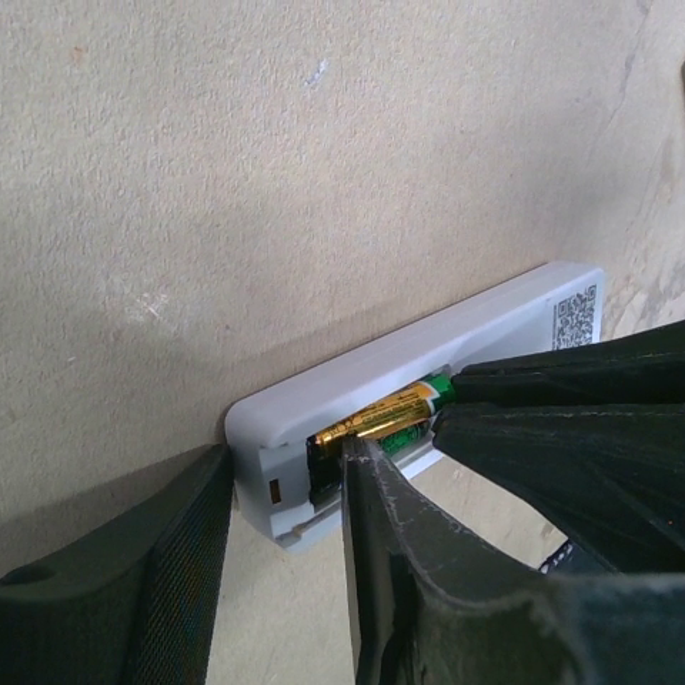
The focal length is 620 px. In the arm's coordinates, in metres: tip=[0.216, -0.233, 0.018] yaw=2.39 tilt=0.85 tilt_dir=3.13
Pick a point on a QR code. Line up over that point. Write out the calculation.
QR code: pixel (575, 307)
Where the gripper would land: (293, 448)
Gap right in the picture ≈ 0.112 m
Gap up in the picture ≈ 0.020 m
Picture right, in the arm's axes = (cos(yaw), sin(yaw)) = (cos(2.39), sin(2.39)) = (-0.731, 0.683)
Picture up, in the arm's axes = (-sin(yaw), cos(yaw)) = (-0.683, -0.731)
Move = gap right × picture right + gap up × picture up = 0.112 × (-0.731, 0.683) + 0.020 × (-0.683, -0.731) = (-0.096, 0.062) m
Target = tip + move = (0.216, -0.233) + (-0.096, 0.062) = (0.120, -0.171) m
Distance to move = √((-0.096)² + 0.062²) = 0.114 m
Lined up before moving (within 0.02 m)? 0.114 ≥ 0.02, so no
